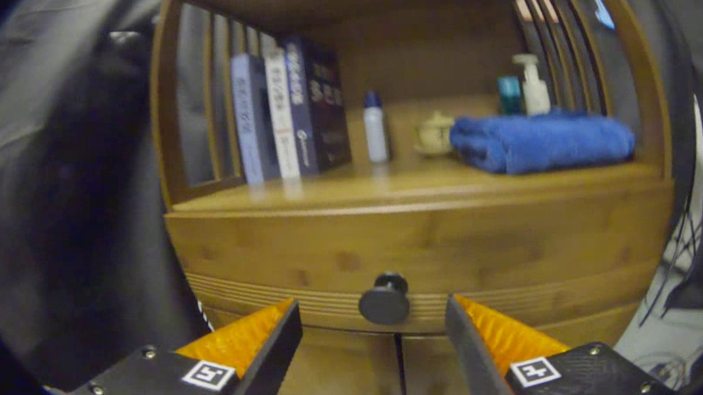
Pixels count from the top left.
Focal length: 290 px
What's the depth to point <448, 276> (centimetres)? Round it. 21 centimetres
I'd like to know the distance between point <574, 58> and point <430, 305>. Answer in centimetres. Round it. 40 centimetres
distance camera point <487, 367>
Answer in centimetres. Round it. 8 centimetres
